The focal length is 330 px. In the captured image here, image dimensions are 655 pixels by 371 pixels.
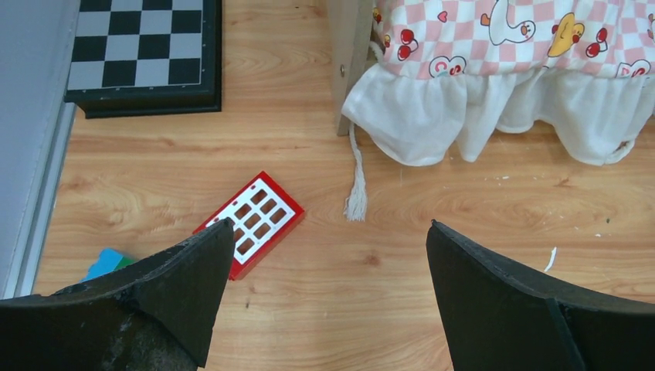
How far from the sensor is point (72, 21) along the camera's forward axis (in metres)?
0.43

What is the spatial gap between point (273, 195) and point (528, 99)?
0.954ft

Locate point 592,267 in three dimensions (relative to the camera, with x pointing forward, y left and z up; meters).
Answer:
(0.382, -0.300, -0.091)

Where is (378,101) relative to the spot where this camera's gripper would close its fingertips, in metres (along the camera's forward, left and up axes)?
(0.153, -0.042, 0.096)

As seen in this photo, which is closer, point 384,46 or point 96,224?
point 384,46

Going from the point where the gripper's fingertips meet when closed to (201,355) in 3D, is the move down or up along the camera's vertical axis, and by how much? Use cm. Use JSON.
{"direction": "down", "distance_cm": 3.9}

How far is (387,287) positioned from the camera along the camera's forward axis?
1.177 ft

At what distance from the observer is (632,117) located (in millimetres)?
355

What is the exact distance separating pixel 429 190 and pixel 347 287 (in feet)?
0.49

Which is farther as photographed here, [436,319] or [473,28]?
[436,319]

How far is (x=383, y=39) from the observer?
0.28 meters

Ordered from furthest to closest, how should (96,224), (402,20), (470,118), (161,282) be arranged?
(96,224) → (470,118) → (402,20) → (161,282)

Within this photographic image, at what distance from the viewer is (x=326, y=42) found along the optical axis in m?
0.45

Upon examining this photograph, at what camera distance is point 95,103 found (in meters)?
0.37

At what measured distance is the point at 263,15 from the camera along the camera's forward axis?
1.504ft

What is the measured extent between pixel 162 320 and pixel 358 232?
11.81 inches

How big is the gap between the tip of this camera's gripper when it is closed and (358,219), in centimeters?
23.3

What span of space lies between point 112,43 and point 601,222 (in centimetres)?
61.9

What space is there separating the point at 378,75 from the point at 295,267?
21.1cm

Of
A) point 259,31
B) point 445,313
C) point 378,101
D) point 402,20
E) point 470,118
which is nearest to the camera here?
point 445,313

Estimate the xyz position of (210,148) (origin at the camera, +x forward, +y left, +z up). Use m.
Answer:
(0.393, 0.145, 0.048)

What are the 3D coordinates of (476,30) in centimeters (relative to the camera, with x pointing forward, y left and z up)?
(28.0, -12.1, 13.4)

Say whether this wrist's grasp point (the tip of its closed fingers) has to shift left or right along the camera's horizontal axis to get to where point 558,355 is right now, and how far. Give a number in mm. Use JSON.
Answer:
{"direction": "right", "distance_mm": 45}

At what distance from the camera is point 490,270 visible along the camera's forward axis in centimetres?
9.2

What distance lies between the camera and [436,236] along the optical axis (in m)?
0.14

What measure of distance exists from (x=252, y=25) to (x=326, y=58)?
112mm

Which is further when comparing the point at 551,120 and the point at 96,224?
the point at 551,120
